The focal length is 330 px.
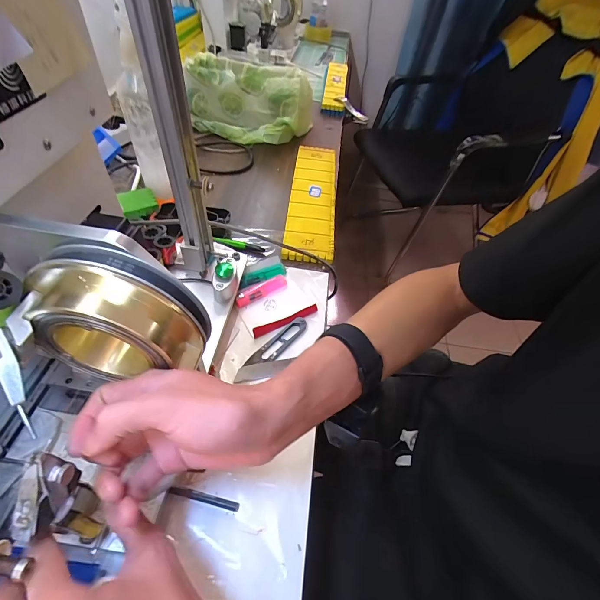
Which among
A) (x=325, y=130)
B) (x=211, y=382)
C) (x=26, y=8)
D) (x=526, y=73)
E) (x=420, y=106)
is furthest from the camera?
(x=420, y=106)

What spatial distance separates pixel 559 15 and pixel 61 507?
54.51 inches

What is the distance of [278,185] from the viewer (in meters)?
0.662

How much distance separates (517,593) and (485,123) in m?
1.256

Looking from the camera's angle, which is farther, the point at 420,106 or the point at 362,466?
the point at 420,106

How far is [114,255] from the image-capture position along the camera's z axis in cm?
20.1

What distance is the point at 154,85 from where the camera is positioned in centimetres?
28.0

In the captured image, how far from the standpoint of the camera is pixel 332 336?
0.271 meters

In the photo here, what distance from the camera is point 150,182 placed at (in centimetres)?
54.1

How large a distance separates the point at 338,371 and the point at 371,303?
0.297ft

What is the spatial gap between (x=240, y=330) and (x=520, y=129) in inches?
37.64

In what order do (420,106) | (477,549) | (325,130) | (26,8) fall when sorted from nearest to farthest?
1. (26,8)
2. (477,549)
3. (325,130)
4. (420,106)

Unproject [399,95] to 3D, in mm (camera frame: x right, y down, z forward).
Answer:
(329, -673, 1075)

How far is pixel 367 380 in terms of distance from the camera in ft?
0.873

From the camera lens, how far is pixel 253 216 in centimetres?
57.5

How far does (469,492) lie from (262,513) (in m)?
0.190

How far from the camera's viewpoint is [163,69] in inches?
10.73

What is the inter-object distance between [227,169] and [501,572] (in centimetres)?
70.3

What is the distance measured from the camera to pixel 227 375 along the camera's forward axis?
1.240 feet

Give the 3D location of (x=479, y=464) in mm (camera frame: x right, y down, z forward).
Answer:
(161, 147, 293)

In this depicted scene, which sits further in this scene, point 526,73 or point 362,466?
point 526,73

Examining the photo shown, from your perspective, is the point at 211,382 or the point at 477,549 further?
the point at 477,549

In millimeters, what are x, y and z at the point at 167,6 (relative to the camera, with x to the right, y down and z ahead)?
(-105, -233, 259)
